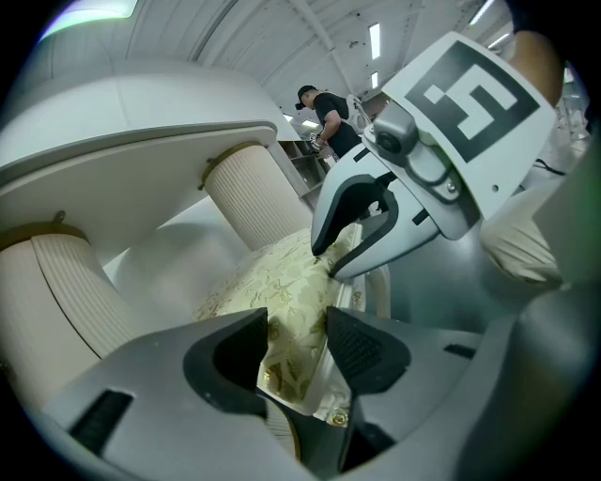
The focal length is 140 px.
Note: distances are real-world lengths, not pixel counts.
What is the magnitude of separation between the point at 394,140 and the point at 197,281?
2.545 feet

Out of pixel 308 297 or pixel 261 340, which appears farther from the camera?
pixel 308 297

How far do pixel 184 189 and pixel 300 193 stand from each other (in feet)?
3.566

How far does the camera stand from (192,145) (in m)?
0.249

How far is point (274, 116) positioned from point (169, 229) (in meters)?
1.871

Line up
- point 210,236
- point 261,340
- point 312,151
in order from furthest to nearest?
1. point 312,151
2. point 210,236
3. point 261,340

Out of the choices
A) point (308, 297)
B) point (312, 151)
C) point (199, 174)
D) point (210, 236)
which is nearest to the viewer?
point (308, 297)

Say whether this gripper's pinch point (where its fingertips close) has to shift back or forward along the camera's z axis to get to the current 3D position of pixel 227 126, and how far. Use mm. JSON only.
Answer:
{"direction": "forward", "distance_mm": 183}

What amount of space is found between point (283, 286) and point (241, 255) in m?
0.718

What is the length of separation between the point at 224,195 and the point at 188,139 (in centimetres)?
21.5

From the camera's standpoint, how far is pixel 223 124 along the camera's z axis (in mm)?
279

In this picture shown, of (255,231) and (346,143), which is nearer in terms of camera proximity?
(255,231)

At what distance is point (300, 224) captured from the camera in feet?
1.671

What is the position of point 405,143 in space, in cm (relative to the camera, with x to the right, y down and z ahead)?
(6.0, -5.4, 6.0)

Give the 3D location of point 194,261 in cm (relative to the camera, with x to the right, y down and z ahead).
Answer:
(-49.7, 10.7, 58.3)

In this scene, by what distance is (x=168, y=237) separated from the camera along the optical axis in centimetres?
51.9

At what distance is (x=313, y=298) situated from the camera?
0.378 ft

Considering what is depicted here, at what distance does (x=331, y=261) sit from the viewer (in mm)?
146

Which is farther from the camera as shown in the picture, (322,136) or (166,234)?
(322,136)

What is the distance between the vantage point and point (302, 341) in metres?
0.092

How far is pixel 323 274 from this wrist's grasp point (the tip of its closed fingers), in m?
0.034

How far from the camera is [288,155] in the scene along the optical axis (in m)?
1.344

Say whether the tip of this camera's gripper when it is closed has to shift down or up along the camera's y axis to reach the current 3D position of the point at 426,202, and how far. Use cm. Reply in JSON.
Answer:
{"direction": "up", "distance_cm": 7.7}

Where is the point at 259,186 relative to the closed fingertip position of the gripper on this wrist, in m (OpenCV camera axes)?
(-0.134, -0.222, 0.317)

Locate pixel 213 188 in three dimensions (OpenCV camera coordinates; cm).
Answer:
(-28.8, -17.1, 42.0)

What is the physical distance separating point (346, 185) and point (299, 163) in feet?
4.973

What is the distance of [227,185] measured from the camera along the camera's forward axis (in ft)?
1.332
